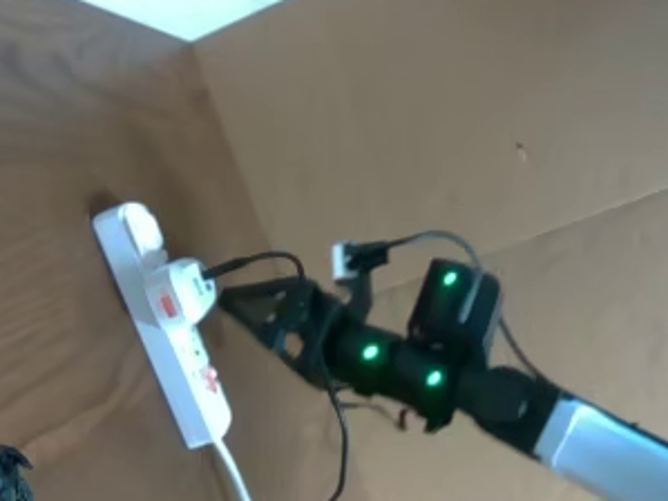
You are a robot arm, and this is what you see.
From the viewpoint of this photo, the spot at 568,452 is 52.4 centimeters away.
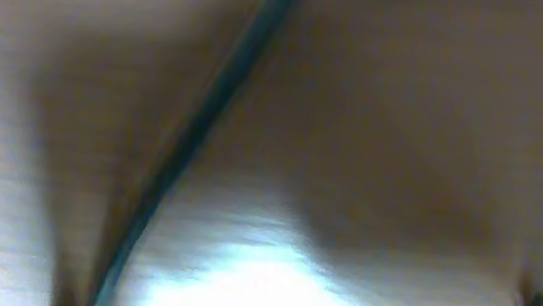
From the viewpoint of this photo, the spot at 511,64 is 8.3 centimeters away.
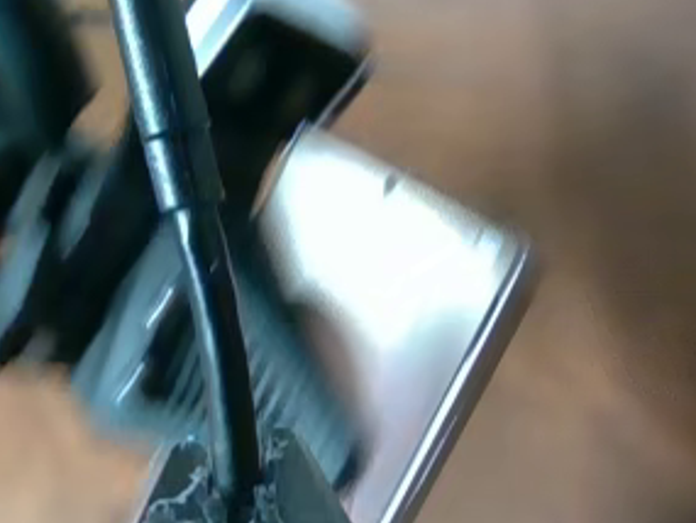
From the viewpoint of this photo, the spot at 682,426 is 31.4 centimeters away.
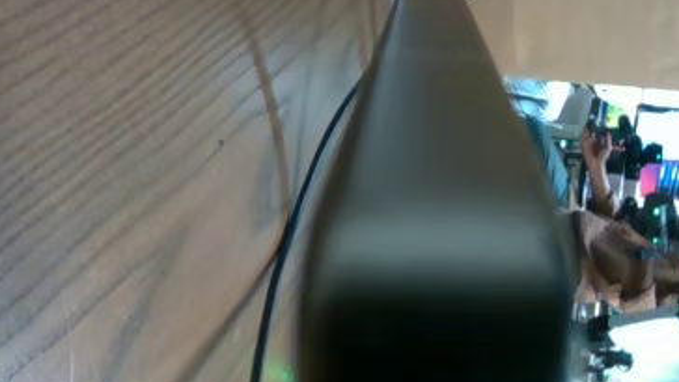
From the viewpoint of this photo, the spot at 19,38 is 16.9 centimeters away.
